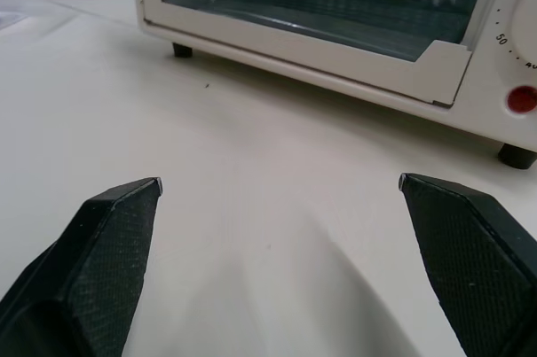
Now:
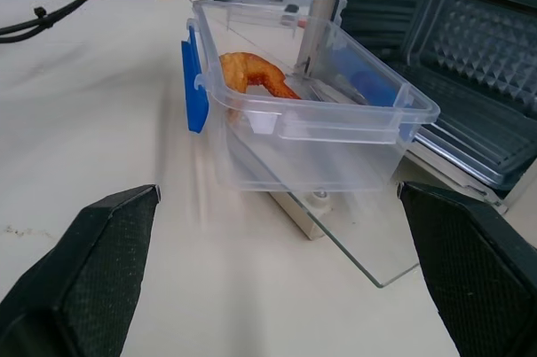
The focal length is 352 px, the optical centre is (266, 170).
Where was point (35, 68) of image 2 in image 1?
out of view
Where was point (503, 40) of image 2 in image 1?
out of view
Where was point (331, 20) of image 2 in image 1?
out of view
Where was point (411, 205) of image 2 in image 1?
on the gripper
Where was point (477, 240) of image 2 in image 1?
on the gripper
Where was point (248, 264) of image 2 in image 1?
hidden
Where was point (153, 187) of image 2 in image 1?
on the gripper
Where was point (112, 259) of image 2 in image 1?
on the gripper
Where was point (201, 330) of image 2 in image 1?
out of view
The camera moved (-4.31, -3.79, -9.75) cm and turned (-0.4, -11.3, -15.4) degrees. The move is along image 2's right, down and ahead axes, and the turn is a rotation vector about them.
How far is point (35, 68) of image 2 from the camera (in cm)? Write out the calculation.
Match in image 1: out of view, so can't triangulate
Estimated depth ≈ 38.3 cm
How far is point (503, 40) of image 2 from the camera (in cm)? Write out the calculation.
Match in image 1: out of view, so can't triangulate
Estimated depth ≈ 42.3 cm
